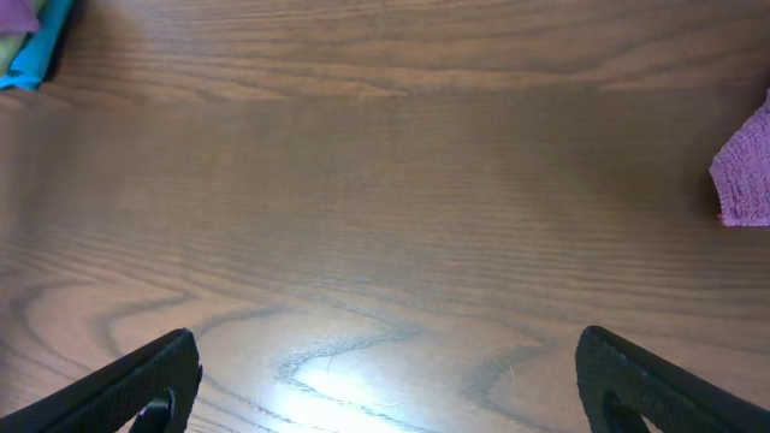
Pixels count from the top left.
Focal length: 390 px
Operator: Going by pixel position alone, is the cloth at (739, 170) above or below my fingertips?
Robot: In the image, the cloth at (739, 170) is above the fingertips.
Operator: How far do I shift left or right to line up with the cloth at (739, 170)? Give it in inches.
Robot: About 8.4 in right.
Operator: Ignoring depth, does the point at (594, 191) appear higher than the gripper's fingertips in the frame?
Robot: Yes.
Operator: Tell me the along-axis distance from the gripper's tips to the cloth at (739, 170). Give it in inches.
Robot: 6.0 in in the pointing direction.
